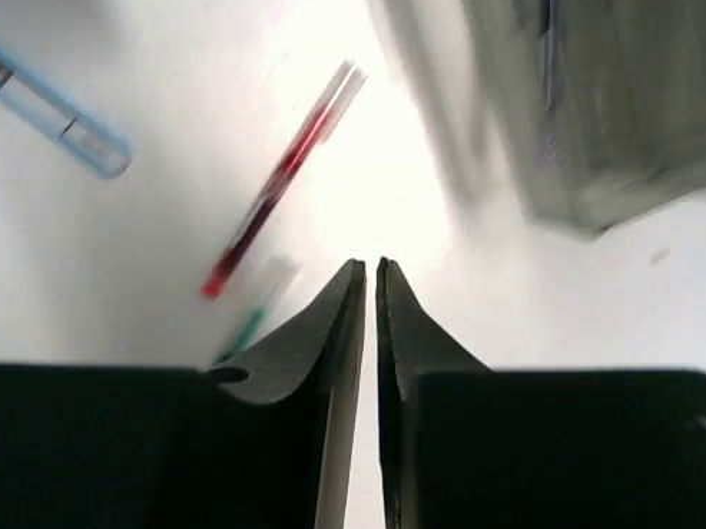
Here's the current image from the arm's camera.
How far sideways must you move the gripper to be aligned with the blue marker seen at x=9, y=80?
(A) right 18 cm (B) left 18 cm
Answer: (B) left 18 cm
How much approach distance remains between the fingertips and the red pen seen at x=348, y=79?
(A) 4 cm (B) 8 cm (C) 16 cm (D) 2 cm
Answer: (C) 16 cm
Looking at the image, is the red pen seen at x=348, y=79 situated on the gripper's left or right?
(A) right (B) left
Answer: (B) left
